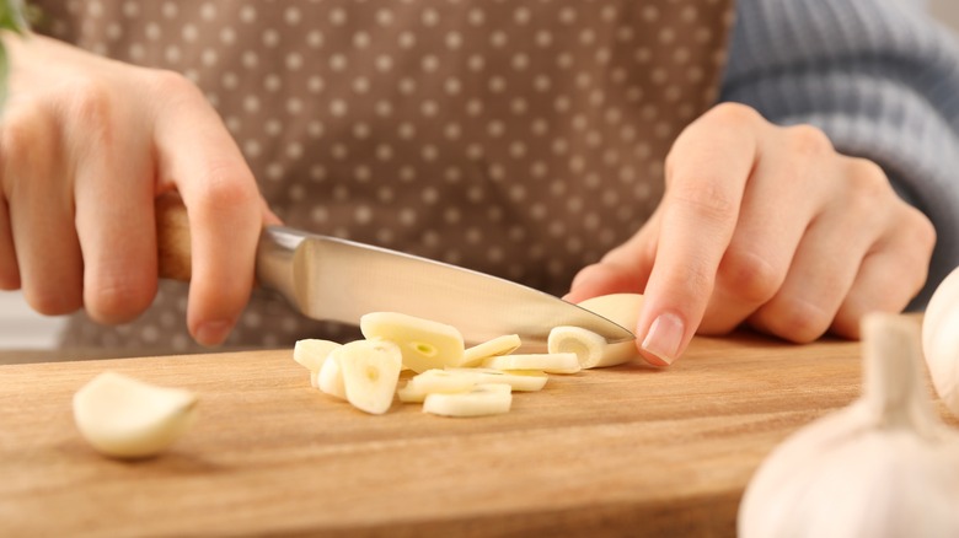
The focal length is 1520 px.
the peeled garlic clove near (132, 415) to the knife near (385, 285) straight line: 12cm
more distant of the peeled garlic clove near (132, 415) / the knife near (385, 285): the knife
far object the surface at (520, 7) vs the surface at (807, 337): the surface at (520, 7)
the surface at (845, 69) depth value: 62cm
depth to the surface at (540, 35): 61cm
